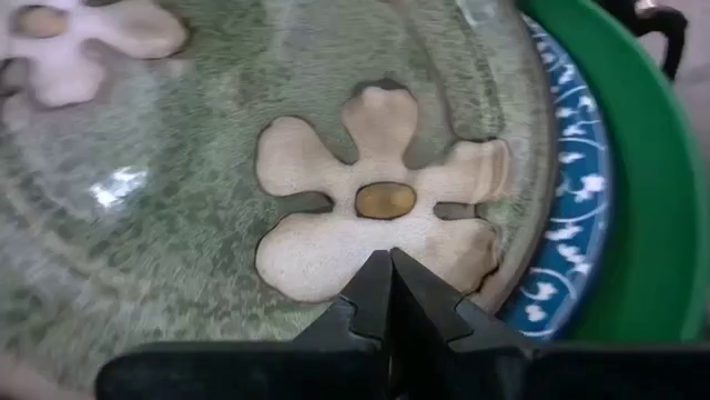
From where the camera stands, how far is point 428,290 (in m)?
0.08

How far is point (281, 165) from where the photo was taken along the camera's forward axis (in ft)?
0.41

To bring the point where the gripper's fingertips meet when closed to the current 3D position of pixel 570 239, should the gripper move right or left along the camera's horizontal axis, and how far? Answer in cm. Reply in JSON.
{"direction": "right", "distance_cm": 5.3}

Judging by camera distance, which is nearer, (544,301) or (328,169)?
(544,301)

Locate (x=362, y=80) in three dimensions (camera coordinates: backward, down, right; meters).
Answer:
(-0.132, -0.045, 0.001)

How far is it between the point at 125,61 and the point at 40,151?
44mm

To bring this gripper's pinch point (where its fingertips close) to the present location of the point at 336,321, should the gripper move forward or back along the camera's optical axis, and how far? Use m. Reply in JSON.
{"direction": "back", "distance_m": 0.046}

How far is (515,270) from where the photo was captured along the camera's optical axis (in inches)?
4.13

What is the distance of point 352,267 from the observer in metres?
0.11

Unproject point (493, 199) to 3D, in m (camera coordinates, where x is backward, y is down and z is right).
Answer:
(-0.112, -0.001, 0.042)

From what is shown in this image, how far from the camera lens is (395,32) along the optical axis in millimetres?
132

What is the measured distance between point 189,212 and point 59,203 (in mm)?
45

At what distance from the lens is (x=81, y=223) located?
4.69 inches

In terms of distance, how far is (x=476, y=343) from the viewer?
0.184 ft

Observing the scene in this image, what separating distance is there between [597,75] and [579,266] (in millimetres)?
75

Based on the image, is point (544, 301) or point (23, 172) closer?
point (544, 301)

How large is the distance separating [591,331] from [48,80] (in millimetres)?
204

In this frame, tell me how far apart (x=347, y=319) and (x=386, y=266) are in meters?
0.03

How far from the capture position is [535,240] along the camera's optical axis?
10.7cm

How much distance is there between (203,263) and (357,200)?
5.4 cm

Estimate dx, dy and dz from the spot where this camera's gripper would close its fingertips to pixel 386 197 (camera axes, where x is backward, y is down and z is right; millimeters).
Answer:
(-8, -21, -1)

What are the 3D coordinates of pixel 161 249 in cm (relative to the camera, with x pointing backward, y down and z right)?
(-11.8, 1.5, -6.5)

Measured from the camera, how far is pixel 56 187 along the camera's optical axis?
0.402 ft

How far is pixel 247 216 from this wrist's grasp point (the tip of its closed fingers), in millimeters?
51
